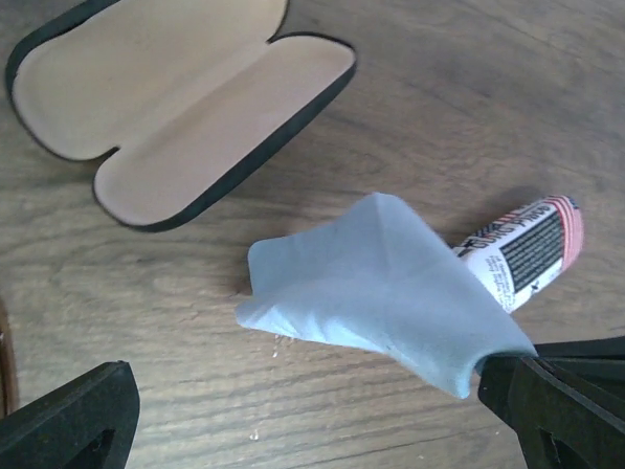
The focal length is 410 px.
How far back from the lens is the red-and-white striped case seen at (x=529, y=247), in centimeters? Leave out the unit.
30.2
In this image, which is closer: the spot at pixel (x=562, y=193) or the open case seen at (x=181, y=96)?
open case seen at (x=181, y=96)
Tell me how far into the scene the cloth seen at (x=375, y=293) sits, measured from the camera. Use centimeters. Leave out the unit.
17.1
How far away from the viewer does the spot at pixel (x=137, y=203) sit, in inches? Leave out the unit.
7.3
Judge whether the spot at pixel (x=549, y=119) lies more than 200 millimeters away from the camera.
Yes
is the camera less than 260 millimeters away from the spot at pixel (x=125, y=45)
Yes
